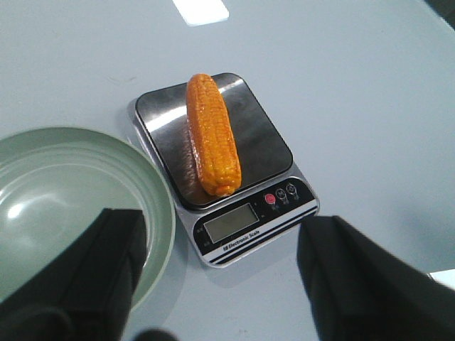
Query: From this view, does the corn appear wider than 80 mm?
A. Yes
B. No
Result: B
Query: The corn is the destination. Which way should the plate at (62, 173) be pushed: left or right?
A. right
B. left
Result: A
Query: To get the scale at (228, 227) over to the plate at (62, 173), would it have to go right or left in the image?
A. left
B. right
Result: A
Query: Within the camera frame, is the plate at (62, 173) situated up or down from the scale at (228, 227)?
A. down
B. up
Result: B
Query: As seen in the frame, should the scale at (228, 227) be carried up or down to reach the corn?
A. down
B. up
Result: B
